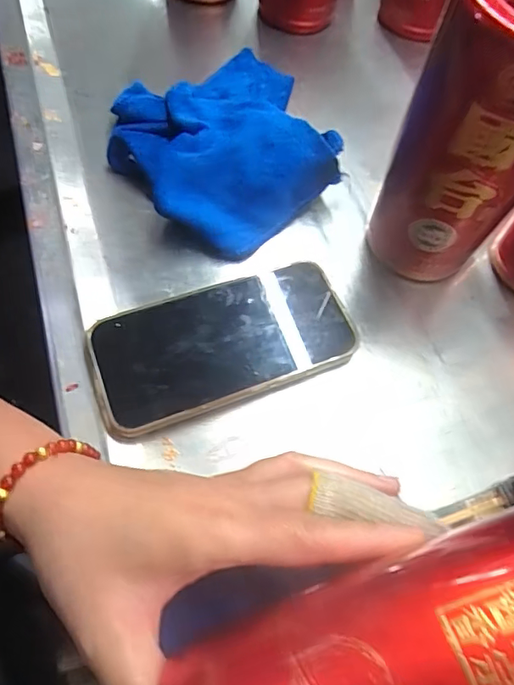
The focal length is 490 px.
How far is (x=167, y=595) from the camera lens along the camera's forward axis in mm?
193

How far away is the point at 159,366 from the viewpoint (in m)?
0.293

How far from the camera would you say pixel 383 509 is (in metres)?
0.210

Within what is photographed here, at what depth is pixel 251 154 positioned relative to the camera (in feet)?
1.102

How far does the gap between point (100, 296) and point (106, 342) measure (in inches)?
1.50

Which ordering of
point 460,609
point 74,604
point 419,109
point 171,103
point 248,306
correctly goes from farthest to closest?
point 171,103
point 248,306
point 419,109
point 74,604
point 460,609

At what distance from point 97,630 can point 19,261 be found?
1063 millimetres

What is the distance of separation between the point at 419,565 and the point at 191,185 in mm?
262

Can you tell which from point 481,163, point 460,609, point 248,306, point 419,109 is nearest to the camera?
point 460,609

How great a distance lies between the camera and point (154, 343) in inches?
11.82

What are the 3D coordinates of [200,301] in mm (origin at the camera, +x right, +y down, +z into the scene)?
(-36, -26, 317)

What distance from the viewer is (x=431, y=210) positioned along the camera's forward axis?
28.1cm

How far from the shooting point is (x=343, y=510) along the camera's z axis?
0.208 metres

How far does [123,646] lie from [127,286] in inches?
8.51

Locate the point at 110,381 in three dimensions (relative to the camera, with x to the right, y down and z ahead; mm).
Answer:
(-85, 23, 287)

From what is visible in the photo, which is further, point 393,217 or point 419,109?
point 393,217

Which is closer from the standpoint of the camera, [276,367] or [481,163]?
[481,163]

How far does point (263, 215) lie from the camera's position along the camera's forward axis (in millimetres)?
347

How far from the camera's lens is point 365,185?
388 millimetres

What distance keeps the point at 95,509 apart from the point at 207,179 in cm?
22.4

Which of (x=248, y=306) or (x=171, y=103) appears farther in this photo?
(x=171, y=103)

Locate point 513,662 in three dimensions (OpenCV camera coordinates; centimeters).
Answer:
(7.1, 8.9, 13.7)

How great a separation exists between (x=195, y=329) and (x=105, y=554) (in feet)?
0.493
